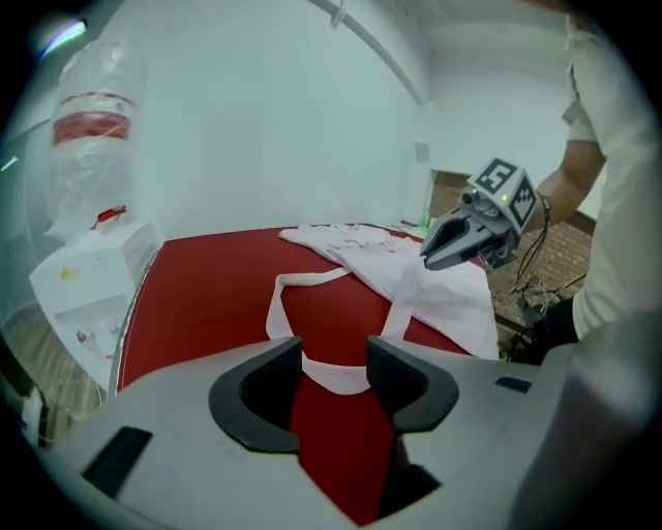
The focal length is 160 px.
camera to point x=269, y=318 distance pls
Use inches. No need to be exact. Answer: It's about 7in away.
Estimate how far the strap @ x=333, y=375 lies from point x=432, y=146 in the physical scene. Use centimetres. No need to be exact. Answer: Best guess: 202cm.
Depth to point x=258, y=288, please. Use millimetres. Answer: Estimated at 250mm.
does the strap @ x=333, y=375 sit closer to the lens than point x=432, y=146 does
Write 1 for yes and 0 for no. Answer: 1
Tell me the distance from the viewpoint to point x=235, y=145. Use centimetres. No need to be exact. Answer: Estimated at 44cm.
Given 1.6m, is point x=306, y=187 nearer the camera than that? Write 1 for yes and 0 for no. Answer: 1
